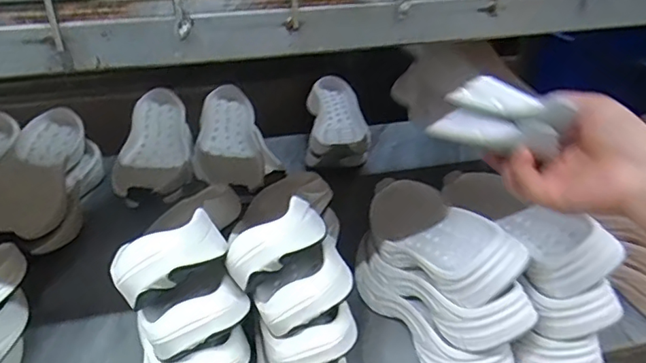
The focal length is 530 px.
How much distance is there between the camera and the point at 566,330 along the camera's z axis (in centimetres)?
51.9

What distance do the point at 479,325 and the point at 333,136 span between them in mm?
534

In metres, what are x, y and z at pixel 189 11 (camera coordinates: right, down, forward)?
(-0.078, -0.098, 0.309)

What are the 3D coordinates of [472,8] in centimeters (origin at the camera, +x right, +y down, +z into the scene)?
(9.8, -11.3, 34.8)

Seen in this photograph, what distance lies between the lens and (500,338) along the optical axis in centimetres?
50.0

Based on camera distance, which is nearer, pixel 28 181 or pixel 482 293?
pixel 482 293

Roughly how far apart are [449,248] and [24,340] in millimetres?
478

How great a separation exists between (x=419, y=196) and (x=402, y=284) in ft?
0.372

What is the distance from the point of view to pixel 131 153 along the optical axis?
0.884 metres

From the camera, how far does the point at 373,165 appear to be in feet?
3.183

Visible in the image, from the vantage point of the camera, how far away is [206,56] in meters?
0.322

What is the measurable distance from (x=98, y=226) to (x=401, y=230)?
0.458 meters

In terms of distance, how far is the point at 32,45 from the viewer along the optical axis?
0.988 feet

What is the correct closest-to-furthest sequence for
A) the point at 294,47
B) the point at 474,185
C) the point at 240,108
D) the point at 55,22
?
the point at 55,22 < the point at 294,47 < the point at 474,185 < the point at 240,108

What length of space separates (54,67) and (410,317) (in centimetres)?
42.2

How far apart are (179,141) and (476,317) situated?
61.1 cm

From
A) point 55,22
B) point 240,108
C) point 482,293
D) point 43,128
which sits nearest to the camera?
point 55,22

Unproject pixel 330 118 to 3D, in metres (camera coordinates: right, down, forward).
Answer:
(0.013, -0.117, 0.992)

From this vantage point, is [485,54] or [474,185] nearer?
[485,54]

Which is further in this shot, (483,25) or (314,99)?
(314,99)

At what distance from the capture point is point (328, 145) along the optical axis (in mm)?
891

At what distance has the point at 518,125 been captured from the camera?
386 millimetres

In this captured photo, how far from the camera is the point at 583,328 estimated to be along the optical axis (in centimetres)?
51.4
